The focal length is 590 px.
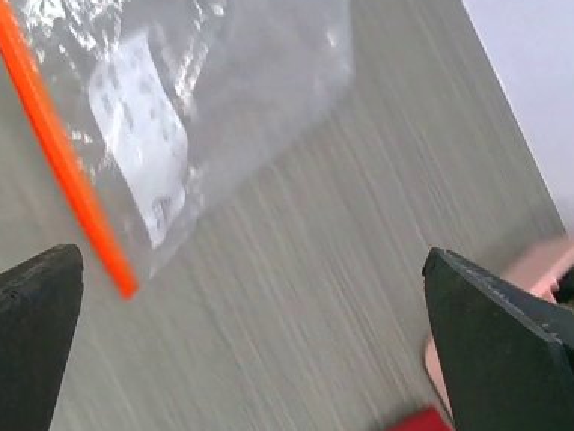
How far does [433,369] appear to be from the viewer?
1.672ft

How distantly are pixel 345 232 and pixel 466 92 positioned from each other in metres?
0.232

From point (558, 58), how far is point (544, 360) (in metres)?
0.576

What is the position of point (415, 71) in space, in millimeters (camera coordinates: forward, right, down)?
(592, 128, -145)

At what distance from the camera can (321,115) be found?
0.519 metres

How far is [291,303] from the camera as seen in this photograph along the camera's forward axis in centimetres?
46.5

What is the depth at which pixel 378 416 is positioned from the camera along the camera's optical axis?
485 millimetres

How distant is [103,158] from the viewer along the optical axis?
0.369 metres

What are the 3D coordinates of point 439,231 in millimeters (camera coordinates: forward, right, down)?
(562, 142, 14)

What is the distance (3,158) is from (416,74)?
395mm

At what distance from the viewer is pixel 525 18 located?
23.55 inches

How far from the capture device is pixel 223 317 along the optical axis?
43.4cm

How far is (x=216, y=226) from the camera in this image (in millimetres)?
445

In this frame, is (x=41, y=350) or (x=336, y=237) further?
(x=336, y=237)

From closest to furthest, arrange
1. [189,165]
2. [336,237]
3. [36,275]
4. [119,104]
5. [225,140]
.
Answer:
[36,275] < [119,104] < [189,165] < [225,140] < [336,237]

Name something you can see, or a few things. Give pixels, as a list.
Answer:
- zipper (26, 88)

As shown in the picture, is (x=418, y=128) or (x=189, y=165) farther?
(x=418, y=128)
